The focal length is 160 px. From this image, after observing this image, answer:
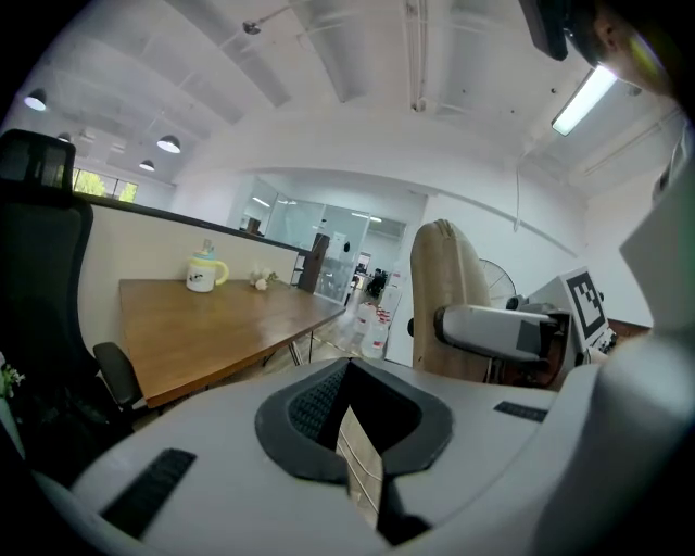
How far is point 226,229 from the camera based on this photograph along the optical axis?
773 mm

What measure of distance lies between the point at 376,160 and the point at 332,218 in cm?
231.4

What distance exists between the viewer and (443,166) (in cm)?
157.4

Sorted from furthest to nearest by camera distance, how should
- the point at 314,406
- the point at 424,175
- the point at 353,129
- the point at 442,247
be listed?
1. the point at 353,129
2. the point at 424,175
3. the point at 442,247
4. the point at 314,406

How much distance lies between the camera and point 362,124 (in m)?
1.819

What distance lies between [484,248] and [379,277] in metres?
2.875

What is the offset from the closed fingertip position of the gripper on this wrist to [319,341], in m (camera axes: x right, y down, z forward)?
(-0.351, 0.736, 1.797)

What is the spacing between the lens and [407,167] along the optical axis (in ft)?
5.536

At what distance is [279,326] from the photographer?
1.806 feet

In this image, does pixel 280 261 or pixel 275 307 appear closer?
pixel 275 307

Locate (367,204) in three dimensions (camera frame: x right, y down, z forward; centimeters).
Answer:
(46.3, -171.0, 366.6)

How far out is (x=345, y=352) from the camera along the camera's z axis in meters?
1.846

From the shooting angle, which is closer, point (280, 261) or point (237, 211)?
point (280, 261)

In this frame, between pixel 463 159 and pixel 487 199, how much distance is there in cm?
58.2

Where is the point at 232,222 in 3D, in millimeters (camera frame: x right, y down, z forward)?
(-2425, -1161, 2951)

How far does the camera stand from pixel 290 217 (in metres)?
4.235

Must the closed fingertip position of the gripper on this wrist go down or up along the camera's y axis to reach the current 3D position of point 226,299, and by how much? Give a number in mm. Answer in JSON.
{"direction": "down", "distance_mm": 40}

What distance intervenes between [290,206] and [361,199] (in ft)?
6.539

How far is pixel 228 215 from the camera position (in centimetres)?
280.1

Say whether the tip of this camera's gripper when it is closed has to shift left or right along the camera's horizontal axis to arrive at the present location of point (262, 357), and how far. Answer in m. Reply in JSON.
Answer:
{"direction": "left", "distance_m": 0.240}

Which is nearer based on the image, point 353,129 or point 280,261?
point 280,261

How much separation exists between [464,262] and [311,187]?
4.637 metres

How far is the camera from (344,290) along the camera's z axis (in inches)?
156.18

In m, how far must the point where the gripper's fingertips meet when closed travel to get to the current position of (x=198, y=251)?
0.749

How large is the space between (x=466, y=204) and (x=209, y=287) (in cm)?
241.6

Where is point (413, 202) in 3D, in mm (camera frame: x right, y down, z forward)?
(1495, -1712, 3426)

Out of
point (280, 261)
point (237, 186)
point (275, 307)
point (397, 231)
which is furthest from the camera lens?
point (397, 231)
